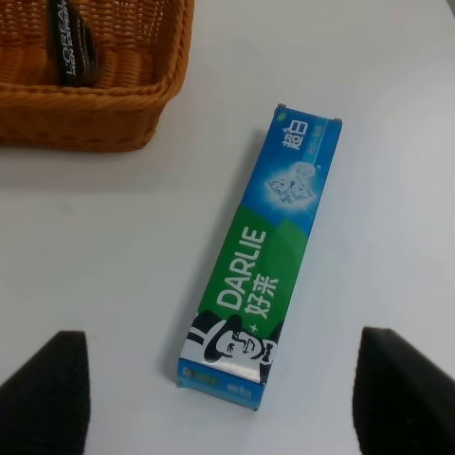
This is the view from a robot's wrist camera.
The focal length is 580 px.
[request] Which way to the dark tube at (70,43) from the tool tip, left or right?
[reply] Left, as far as I can tell.
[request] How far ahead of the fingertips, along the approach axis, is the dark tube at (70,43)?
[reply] The dark tube at (70,43) is 35.8 centimeters ahead.
